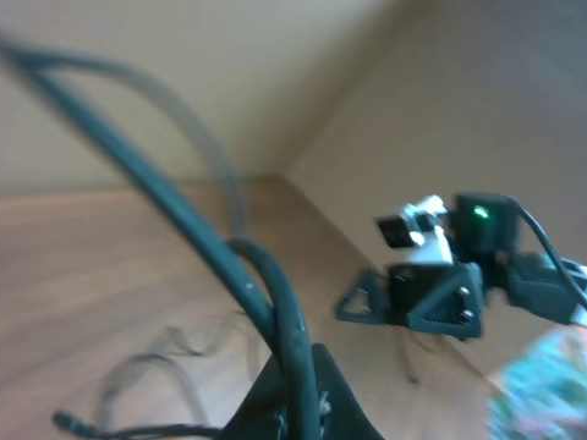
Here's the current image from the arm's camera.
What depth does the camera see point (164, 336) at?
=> about 49.8 cm
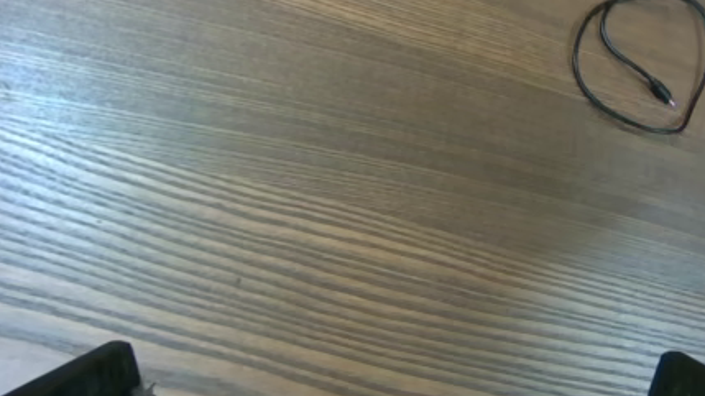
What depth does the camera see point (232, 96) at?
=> about 33.9 cm
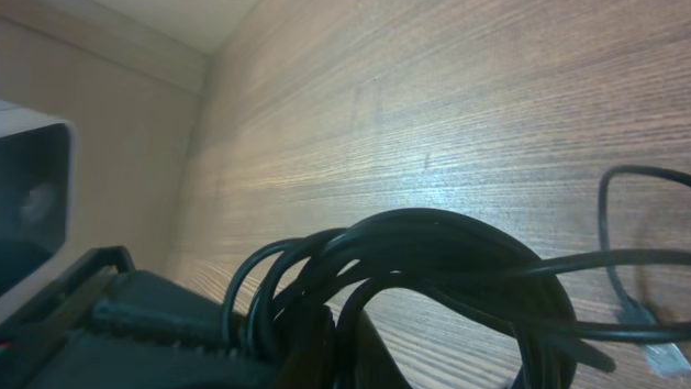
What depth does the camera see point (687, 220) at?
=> about 16.1 cm
